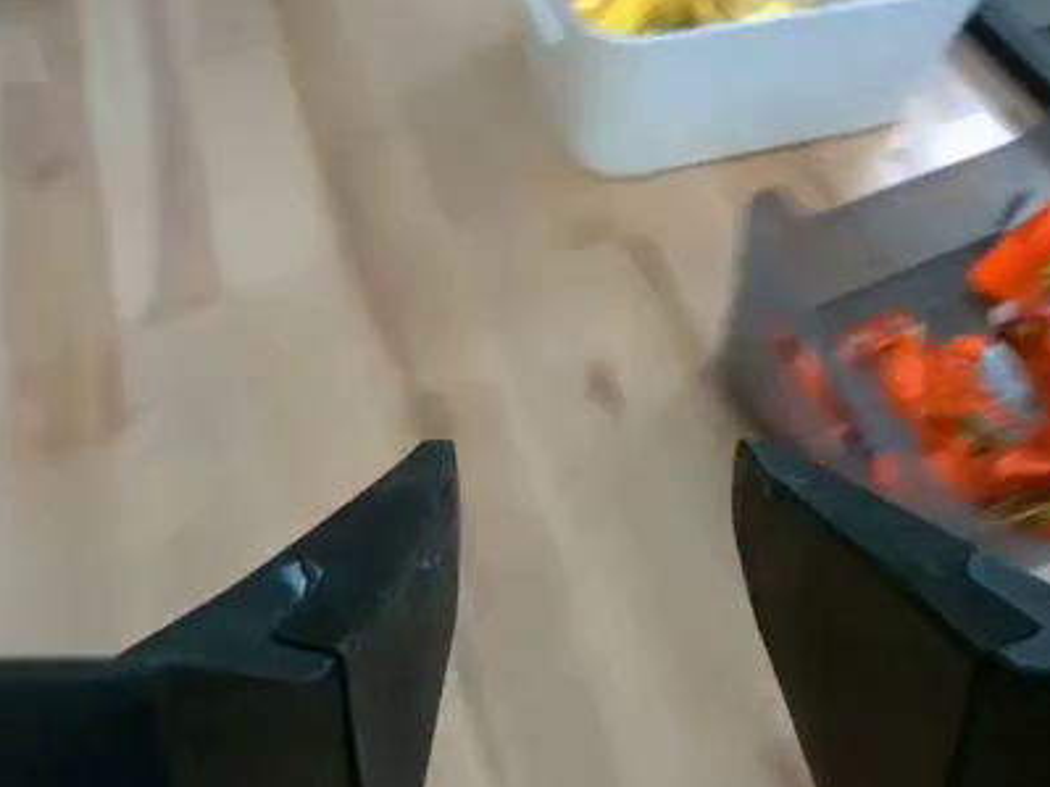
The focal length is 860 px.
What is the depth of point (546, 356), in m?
0.337
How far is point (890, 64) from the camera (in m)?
0.379
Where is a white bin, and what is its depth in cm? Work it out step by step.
Pixel: (727, 90)
Edge pixels: (532, 23), (961, 23)
Span in pixels = 961 - 532 = 429 px
Physical span ≈ 18.6 cm
Depth = focal length · physical span / span in pixels = 860 · 18.6 / 429 = 37.3 cm
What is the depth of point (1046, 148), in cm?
34.7
